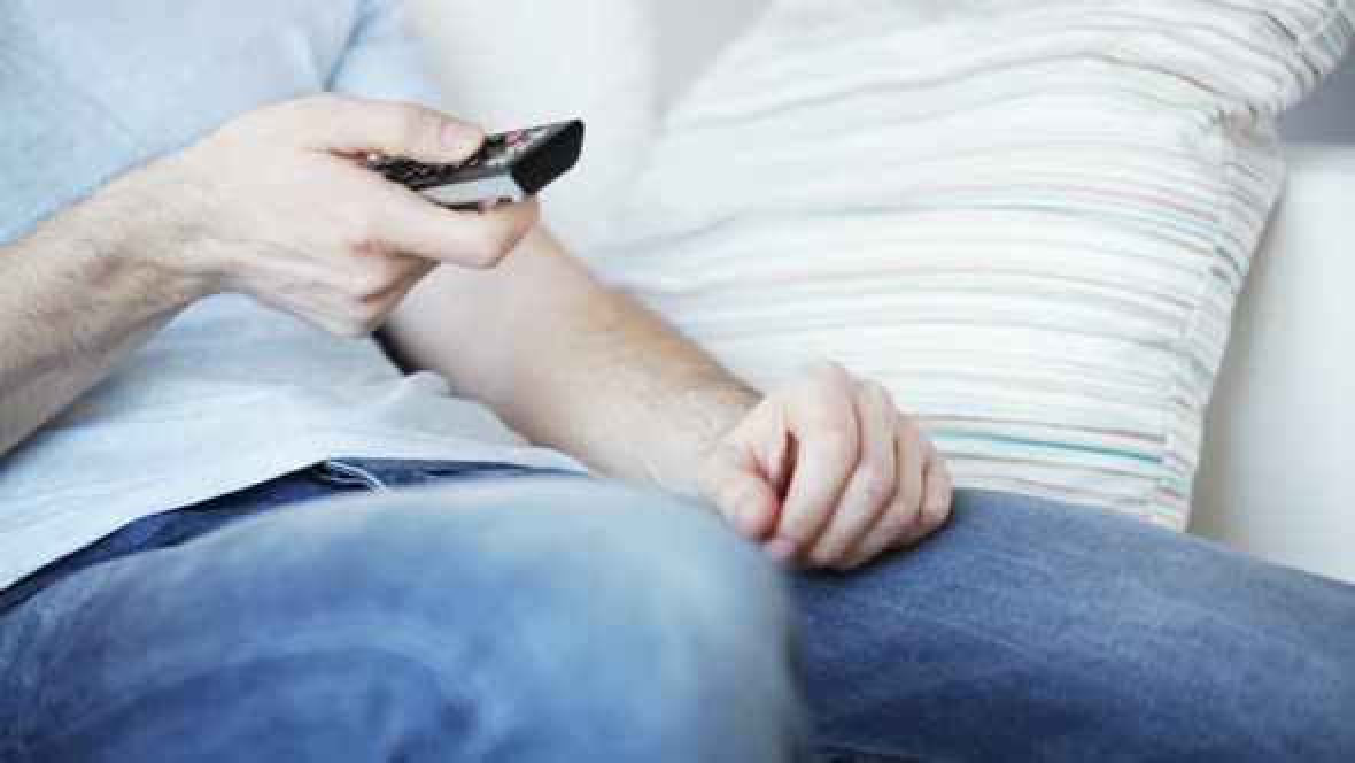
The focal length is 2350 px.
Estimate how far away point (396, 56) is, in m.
1.292
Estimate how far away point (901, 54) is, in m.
1.406
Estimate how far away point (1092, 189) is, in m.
1.304
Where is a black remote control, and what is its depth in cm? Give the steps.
Pixel: (494, 166)
Edges: (368, 166), (582, 148)
Size in pixels = √((582 - 368)² + (166 - 148)²) = 215 px
Physical size ≈ 9.0 cm
Depth = focal length · physical size / size in pixels = 2350 · 9.0 / 215 = 98.4 cm
